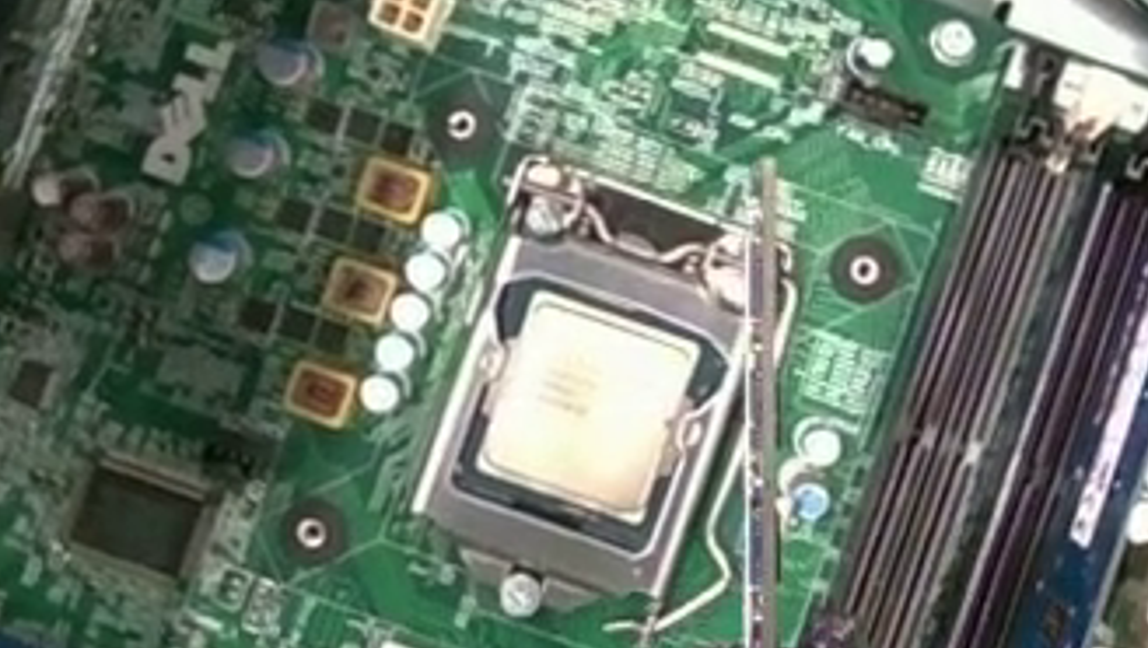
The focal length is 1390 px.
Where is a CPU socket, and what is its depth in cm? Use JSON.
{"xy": [596, 390], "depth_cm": 23.7}
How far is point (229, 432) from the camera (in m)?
0.241
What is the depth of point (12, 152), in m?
0.243
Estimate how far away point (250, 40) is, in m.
0.246
